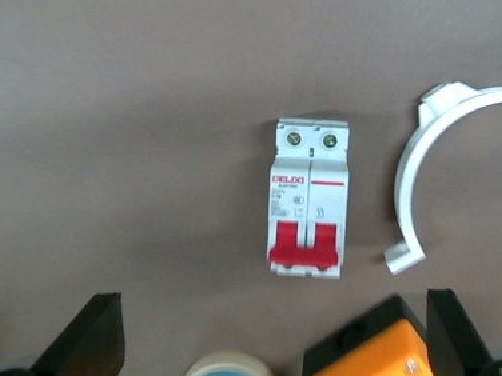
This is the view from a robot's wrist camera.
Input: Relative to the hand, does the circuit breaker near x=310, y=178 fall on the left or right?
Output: right
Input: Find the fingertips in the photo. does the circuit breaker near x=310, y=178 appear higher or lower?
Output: higher
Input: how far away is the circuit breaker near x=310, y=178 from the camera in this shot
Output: roughly 233 mm
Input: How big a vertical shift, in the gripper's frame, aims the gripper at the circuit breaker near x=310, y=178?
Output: 22 mm up
